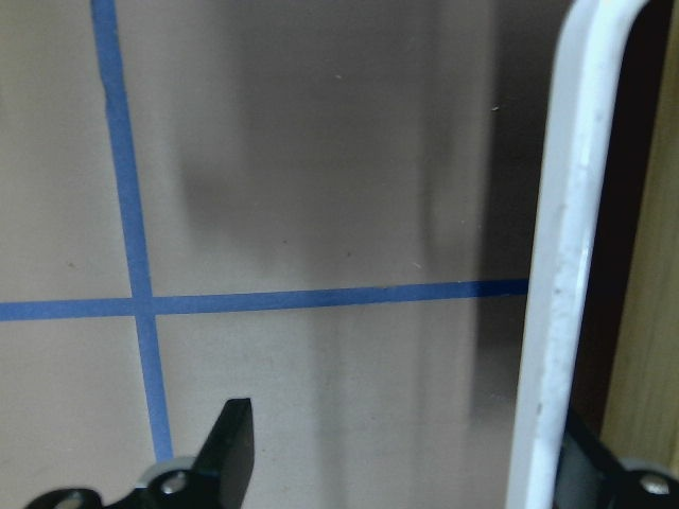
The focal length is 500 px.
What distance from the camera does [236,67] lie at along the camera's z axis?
229 millimetres

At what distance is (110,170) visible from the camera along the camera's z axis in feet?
0.77

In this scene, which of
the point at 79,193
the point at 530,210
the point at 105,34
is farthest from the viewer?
the point at 530,210

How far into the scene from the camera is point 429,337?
11.36 inches

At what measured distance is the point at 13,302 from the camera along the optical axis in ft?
0.81

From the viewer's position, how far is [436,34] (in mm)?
236

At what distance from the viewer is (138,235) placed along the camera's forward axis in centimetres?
24.7

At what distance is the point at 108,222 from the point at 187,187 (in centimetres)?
4.2

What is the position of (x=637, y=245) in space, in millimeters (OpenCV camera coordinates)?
(90, -2, 154)

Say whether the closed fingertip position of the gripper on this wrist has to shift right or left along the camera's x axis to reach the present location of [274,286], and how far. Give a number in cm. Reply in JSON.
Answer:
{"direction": "left", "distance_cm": 5.1}

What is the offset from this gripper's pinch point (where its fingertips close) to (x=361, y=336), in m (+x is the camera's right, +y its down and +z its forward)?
(-0.004, 0.009, 0.123)

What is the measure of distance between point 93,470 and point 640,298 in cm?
29.4

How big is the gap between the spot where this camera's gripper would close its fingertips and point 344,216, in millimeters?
116

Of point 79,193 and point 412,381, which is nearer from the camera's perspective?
point 79,193

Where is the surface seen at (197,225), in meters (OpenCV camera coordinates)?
(-0.076, -0.014, 0.250)

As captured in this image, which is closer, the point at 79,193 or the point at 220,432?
the point at 220,432

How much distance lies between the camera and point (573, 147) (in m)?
0.12

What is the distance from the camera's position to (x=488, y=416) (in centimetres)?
31.4

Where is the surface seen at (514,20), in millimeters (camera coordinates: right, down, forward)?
(79, -112, 238)

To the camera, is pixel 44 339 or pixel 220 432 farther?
pixel 44 339

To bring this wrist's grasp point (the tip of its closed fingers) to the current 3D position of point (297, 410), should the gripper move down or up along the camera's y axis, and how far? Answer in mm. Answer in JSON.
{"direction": "down", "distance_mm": 54}

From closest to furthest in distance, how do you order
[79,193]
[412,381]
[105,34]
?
1. [105,34]
2. [79,193]
3. [412,381]

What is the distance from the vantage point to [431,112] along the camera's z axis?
0.25 m

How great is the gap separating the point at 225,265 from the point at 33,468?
6.44 inches

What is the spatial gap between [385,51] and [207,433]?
230mm

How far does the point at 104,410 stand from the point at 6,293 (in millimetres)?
81

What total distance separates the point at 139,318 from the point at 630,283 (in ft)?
0.74
